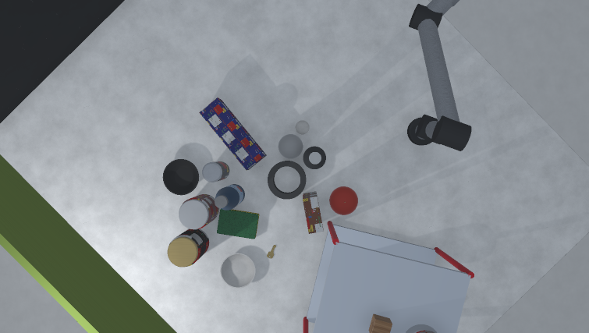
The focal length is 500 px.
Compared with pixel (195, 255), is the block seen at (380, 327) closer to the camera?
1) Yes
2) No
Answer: 1
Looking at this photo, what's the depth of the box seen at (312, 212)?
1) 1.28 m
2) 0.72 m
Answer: 1
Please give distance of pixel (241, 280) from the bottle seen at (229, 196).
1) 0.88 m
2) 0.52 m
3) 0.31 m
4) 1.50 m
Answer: 3
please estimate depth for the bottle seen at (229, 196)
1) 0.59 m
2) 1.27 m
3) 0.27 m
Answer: 2
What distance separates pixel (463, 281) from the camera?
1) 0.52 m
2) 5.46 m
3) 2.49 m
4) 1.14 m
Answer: 4
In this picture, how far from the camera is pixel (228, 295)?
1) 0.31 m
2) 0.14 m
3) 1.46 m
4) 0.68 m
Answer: 3
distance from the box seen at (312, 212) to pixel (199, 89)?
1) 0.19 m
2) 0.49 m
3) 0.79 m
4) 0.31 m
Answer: 2
